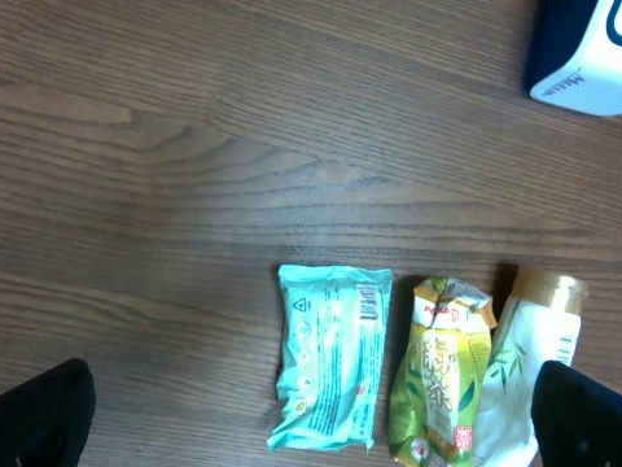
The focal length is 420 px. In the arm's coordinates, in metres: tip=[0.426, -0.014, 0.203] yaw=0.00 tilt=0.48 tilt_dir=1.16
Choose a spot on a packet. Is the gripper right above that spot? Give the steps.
Packet: at (336, 296)
Going straight down, the gripper lands at: (246, 278)
Offset right in the picture ≈ 0.059 m
Offset up in the picture ≈ -0.010 m
Picture right, in the arm's axes = (cos(yaw), sin(yaw)) = (cos(0.00), sin(0.00)) = (1.000, 0.000)
Picture up, in the arm's axes = (-sin(yaw), cos(yaw)) = (0.000, 1.000)
Move = offset right · picture right + offset up · picture up = 0.059 · (1.000, 0.000) + (-0.010) · (0.000, 1.000) = (0.059, -0.010) m
Goal = tip + move = (0.426, -0.014) + (0.059, -0.010) = (0.485, -0.024) m
Length of the move = √(0.059² + (-0.010)²) = 0.060 m
Lined up (within 0.02 m)? 0.060 ≥ 0.02, so no
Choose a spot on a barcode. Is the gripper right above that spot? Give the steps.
Barcode: at (367, 292)
Going straight down, the gripper lands at: (246, 278)
Offset right in the picture ≈ 0.082 m
Offset up in the picture ≈ -0.009 m
Picture right, in the arm's axes = (cos(yaw), sin(yaw)) = (cos(0.00), sin(0.00)) = (1.000, 0.000)
Picture up, in the arm's axes = (-sin(yaw), cos(yaw)) = (0.000, 1.000)
Move = offset right · picture right + offset up · picture up = 0.082 · (1.000, 0.000) + (-0.009) · (0.000, 1.000) = (0.082, -0.009) m
Goal = tip + move = (0.426, -0.014) + (0.082, -0.009) = (0.508, -0.023) m
Length of the move = √(0.082² + (-0.009)²) = 0.082 m
Lined up (within 0.02 m)? 0.082 ≥ 0.02, so no
